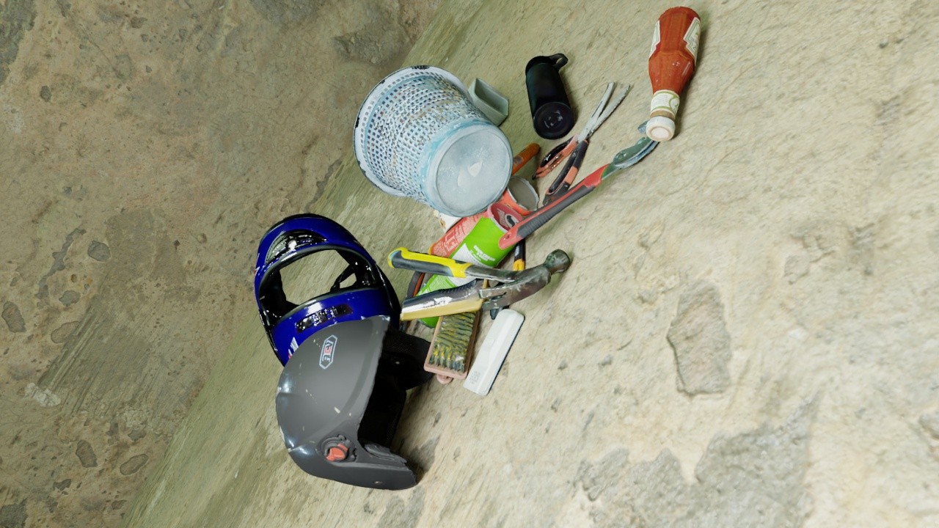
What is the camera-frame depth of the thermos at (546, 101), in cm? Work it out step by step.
Edges: (544, 55), (555, 139)
Actual size parallel to the image plane ≈ 15.0 cm
Apparent size = √((555 - 544)² + (139 - 55)²) = 85 px
Focal length ≈ 670 px
Depth = focal length · actual size / apparent size = 670 · 15.0 / 85 = 118.2 cm
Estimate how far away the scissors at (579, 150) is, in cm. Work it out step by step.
Edges: (615, 83), (541, 203)
Actual size parallel to the image plane ≈ 22.0 cm
Apparent size = √((615 - 541)² + (203 - 83)²) = 141 px
Depth = focal length · actual size / apparent size = 670 · 22.0 / 141 = 104.5 cm
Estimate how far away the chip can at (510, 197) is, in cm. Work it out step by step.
Edges: (429, 252), (537, 193)
Actual size parallel to the image plane ≈ 20.6 cm
Apparent size = √((537 - 429)² + (252 - 193)²) = 123 px
Depth = focal length · actual size / apparent size = 670 · 20.6 / 123 = 112.2 cm
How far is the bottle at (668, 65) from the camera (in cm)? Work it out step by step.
Edges: (683, 6), (656, 141)
Actual size parallel to the image plane ≈ 17.9 cm
Apparent size = √((683 - 656)² + (141 - 6)²) = 138 px
Depth = focal length · actual size / apparent size = 670 · 17.9 / 138 = 86.9 cm
